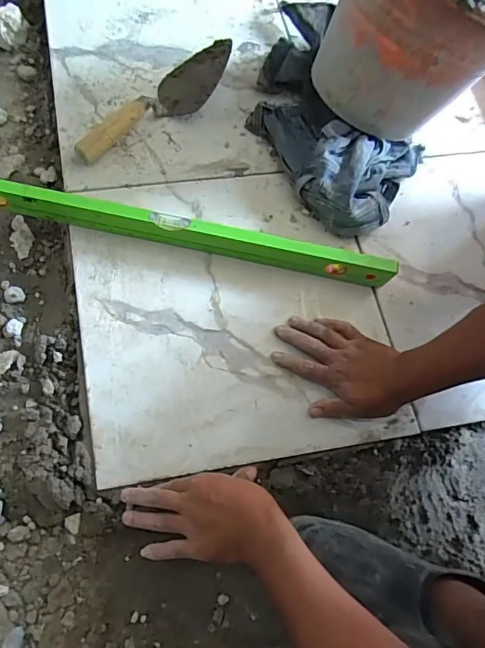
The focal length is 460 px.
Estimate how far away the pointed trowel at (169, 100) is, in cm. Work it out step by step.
Edges: (80, 159), (231, 49)
Real size ≈ 27.4 cm
Size in the image = √((231 − 80)² + (159 − 49)²) = 187 px
Depth = focal length × real size ÷ size in the image = 460 × 27.4 ÷ 187 = 67.4 cm
